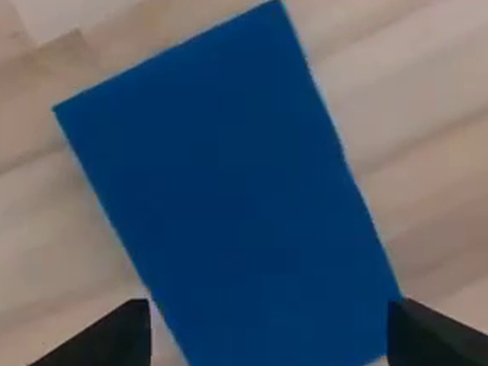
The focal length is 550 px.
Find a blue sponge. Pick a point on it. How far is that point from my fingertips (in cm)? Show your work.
Where the fingertips would meet: pixel (274, 328), depth ≈ 11.0 cm
Blue sponge: pixel (205, 141), depth ≈ 14.1 cm
Ahead = object depth − fingertip depth = 14.1 − 11.0 = 3.1 cm
Right of the fingertips ≈ -1.5 cm
Down from the fingertips ≈ -4.2 cm
Total distance = √(ahead² + right² + down²) = √(3.1² + (-1.5)² + (-4.2)²) = 5.4 cm
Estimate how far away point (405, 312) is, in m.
0.10
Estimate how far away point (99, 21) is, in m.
0.14
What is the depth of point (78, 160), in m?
0.15
